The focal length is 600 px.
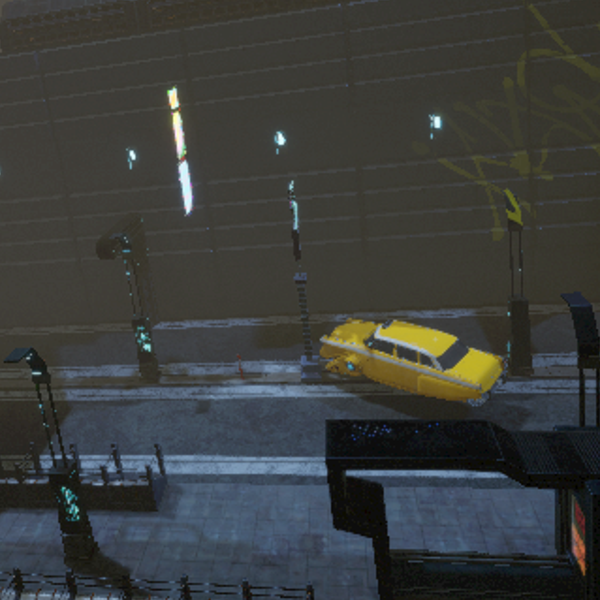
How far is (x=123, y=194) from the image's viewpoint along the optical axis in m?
23.6

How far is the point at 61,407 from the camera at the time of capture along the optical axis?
810 inches

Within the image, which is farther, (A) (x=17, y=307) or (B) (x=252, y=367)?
(A) (x=17, y=307)

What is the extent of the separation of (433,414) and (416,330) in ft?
7.81

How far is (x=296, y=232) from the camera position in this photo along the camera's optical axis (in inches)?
749

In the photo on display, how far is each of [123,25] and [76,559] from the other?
18.0m

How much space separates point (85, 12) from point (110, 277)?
36.4 feet

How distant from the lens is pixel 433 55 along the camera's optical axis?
20866 mm

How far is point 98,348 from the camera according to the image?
2415 centimetres

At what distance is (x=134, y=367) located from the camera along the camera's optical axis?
74.1ft

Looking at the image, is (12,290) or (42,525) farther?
(12,290)

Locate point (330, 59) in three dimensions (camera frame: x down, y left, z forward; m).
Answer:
(-8.84, -1.11, 21.22)

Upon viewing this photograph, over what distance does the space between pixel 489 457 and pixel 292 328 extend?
1367cm

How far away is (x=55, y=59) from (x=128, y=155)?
477 cm

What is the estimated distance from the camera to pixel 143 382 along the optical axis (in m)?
21.5

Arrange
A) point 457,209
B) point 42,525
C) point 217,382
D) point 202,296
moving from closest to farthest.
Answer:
point 42,525, point 217,382, point 457,209, point 202,296

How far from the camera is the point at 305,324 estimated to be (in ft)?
66.7

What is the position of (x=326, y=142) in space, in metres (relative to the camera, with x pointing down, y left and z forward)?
(-6.05, -0.95, 22.52)

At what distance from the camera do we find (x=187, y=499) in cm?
1644

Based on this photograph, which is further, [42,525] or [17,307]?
[17,307]

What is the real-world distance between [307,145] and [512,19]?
8.17m

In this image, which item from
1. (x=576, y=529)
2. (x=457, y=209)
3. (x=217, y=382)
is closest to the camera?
(x=576, y=529)

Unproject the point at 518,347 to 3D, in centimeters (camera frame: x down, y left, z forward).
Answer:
(118, -643, 2011)
